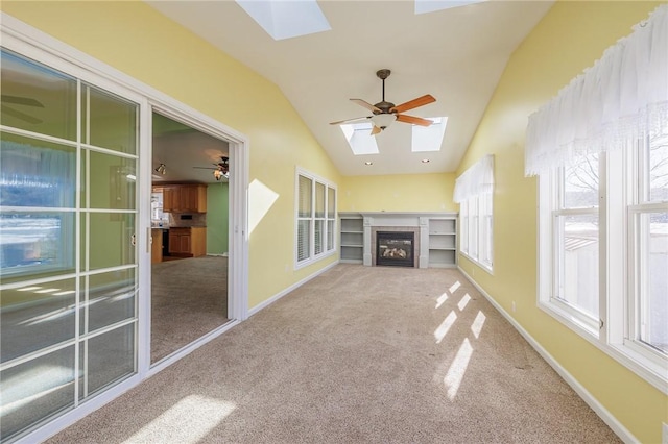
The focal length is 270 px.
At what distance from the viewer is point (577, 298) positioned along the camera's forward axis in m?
2.13

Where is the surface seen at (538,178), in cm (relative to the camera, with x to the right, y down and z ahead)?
(186, -39, 248)

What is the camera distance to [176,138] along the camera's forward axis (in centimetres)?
529

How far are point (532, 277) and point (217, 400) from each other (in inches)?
113

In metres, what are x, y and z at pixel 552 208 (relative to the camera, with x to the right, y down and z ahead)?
(1.93, -0.12, 2.41)

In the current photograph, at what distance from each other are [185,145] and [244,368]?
505 cm

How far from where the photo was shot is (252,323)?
121 inches

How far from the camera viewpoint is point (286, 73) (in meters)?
3.63

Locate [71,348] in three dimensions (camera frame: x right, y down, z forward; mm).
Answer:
(-1561, 754, 1624)

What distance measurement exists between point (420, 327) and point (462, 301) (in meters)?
1.35

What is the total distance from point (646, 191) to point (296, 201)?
400cm

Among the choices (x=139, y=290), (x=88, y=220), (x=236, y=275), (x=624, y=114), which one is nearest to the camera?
(x=624, y=114)

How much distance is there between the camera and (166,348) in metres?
2.44

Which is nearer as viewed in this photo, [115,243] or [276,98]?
[115,243]

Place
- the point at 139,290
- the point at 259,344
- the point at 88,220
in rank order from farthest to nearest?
the point at 259,344 > the point at 139,290 > the point at 88,220

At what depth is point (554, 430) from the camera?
5.06 ft

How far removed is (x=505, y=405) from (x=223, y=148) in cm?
593

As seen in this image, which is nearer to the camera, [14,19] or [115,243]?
[14,19]

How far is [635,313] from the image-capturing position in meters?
1.54

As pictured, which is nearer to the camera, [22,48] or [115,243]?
[22,48]

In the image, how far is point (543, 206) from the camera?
8.02ft

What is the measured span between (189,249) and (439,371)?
328 inches

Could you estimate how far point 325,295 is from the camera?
4309 millimetres
